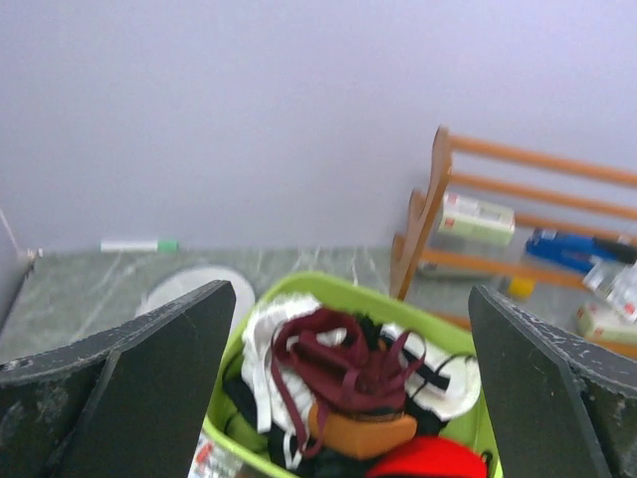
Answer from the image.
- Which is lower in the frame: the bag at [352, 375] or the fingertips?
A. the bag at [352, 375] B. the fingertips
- A
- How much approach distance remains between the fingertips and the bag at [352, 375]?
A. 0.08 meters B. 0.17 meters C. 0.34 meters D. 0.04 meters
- A
